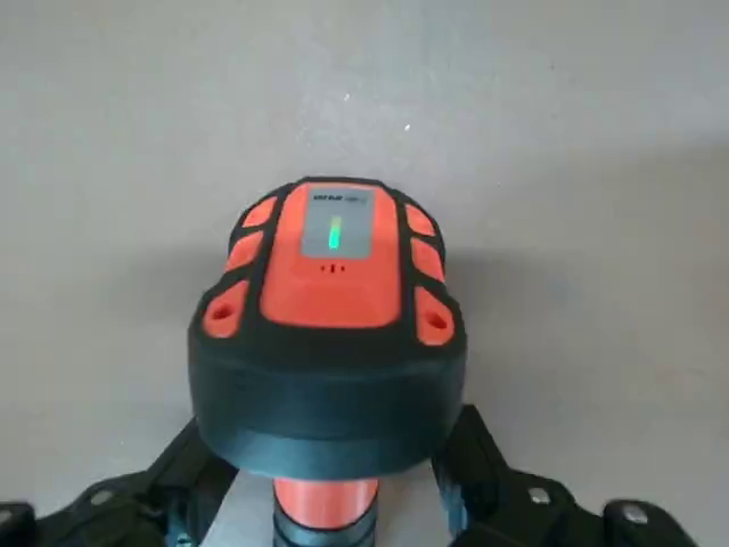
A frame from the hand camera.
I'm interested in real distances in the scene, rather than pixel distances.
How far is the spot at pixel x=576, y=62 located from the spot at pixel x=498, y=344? 117mm
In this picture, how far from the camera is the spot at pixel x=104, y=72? 167mm
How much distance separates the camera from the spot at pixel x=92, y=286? 180mm
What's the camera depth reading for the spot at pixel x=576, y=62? 170mm
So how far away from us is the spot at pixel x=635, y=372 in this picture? 191mm
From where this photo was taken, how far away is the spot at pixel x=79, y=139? 171mm
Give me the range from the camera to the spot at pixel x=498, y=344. 188mm
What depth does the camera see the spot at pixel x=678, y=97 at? 173mm
